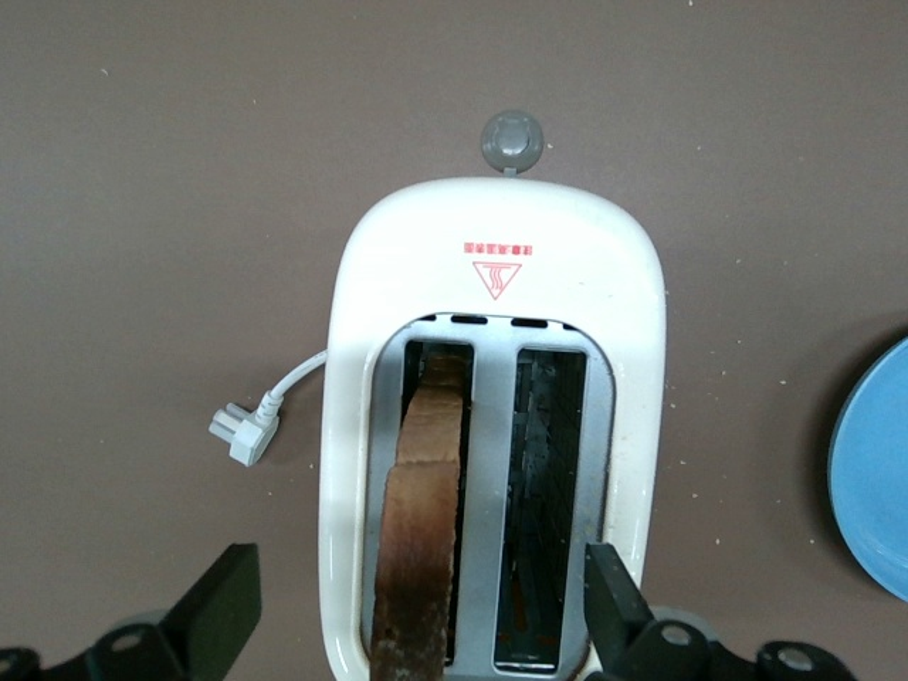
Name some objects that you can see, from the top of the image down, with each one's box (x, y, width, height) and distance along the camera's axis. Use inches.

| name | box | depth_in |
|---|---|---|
| blue plate | [829, 339, 79, 261] | 13.9 |
| brown bread slice | [370, 358, 95, 323] | 5.4 |

